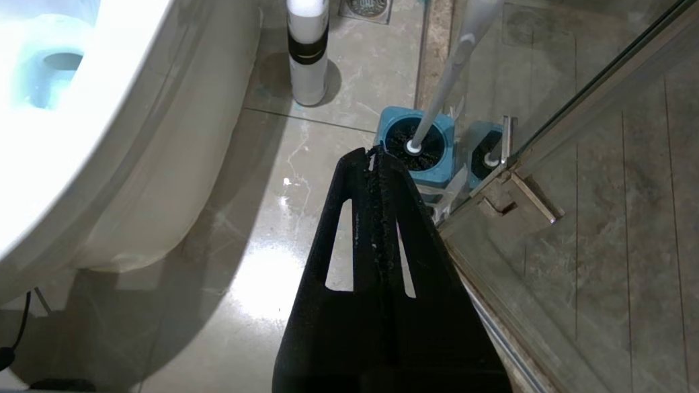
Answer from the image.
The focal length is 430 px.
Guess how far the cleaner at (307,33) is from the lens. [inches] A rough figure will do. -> 23 in.
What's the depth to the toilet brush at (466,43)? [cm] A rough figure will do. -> 39 cm.
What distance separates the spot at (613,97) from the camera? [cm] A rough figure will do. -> 28 cm.
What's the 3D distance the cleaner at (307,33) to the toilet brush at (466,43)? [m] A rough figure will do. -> 0.27 m.
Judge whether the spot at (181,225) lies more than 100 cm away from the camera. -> No.
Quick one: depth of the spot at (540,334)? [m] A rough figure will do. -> 0.68 m.
